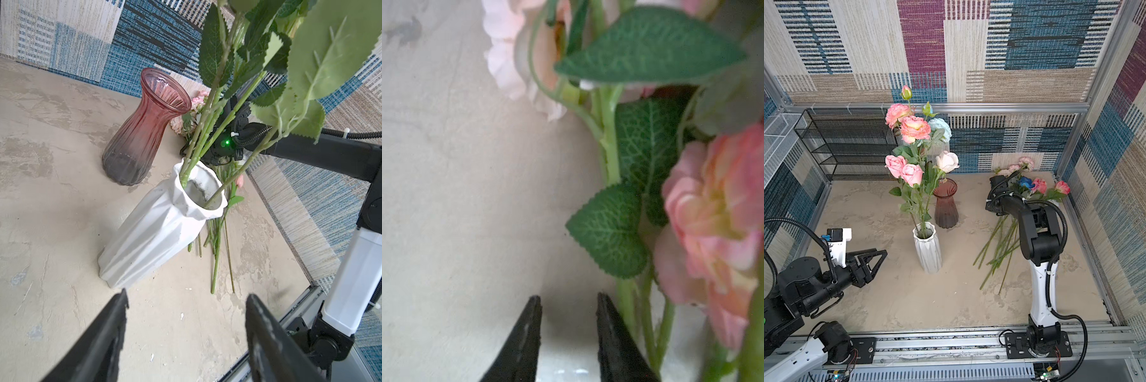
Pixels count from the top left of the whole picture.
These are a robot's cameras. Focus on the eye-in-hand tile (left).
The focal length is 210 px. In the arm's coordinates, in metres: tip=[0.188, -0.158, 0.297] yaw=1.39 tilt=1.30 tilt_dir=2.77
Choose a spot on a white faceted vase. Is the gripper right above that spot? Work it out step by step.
White faceted vase: at (157, 228)
Where the gripper would land: (56, 375)
Error right in the picture ≈ 0.029 m
Error up in the picture ≈ 0.105 m
Picture right, in the arm's axes = (cos(yaw), sin(yaw)) = (cos(1.39), sin(1.39)) = (0.180, 0.984)
Picture up, in the arm's axes = (-sin(yaw), cos(yaw)) = (-0.984, 0.180)
Move = error right * picture right + error up * picture up = 0.029 * (0.180, 0.984) + 0.105 * (-0.984, 0.180) = (-0.098, 0.047) m
New position = tip + move = (0.188, -0.158) + (-0.098, 0.047) = (0.090, -0.111) m
Length of the move = sqrt((-0.098)^2 + 0.047^2) = 0.109 m
Lined up (within 0.02 m)? 0.109 >= 0.02, so no
